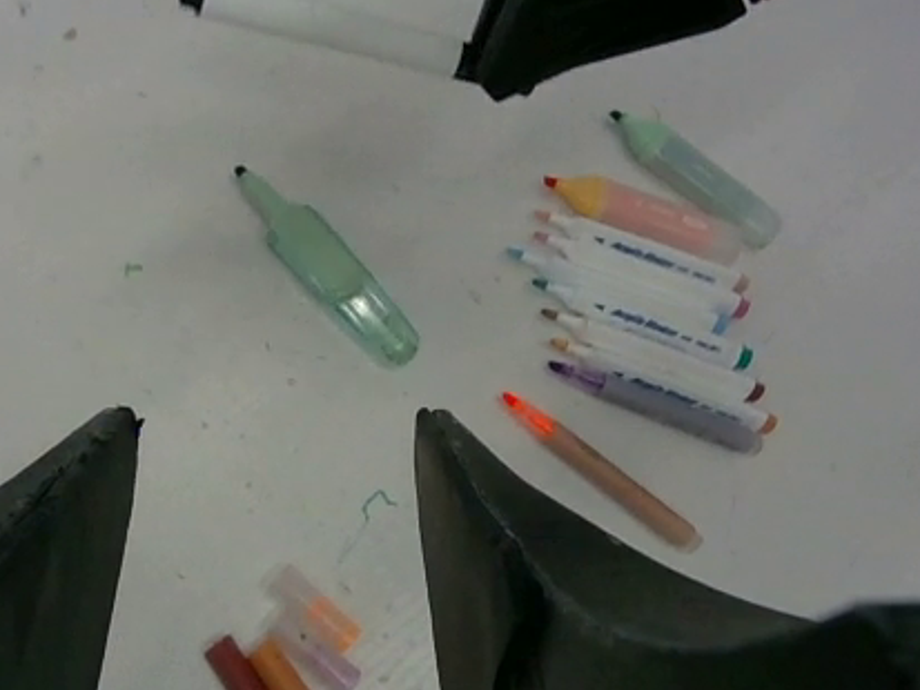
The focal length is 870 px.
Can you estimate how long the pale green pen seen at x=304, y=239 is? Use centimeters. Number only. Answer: 11.8
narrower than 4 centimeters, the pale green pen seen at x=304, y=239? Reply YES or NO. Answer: YES
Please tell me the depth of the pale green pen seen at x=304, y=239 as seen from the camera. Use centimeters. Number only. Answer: 39.1
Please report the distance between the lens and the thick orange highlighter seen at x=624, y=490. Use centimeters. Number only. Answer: 38.1
